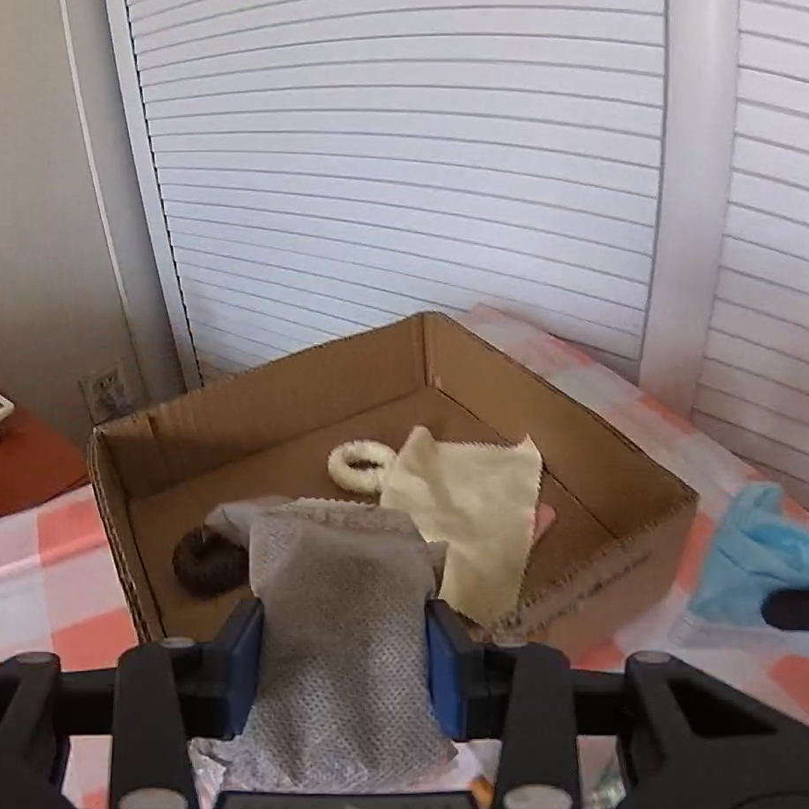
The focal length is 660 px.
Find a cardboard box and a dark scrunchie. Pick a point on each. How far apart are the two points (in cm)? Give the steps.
Cardboard box: at (257, 433), depth ≈ 43.3 cm
Dark scrunchie: at (209, 564), depth ≈ 34.0 cm
Offset in the image plane ≈ 7.4 cm
Depth offset = 43.3 − 34.0 = 9.3 cm
Straight-line distance = √(offset in the image plane² + depth offset²) = √(7.4² + 9.3²) = 11.9 cm
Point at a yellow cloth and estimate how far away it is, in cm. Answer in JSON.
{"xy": [472, 497], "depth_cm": 37.0}
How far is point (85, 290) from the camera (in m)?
0.91
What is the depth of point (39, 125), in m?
0.75
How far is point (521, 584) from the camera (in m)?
0.32
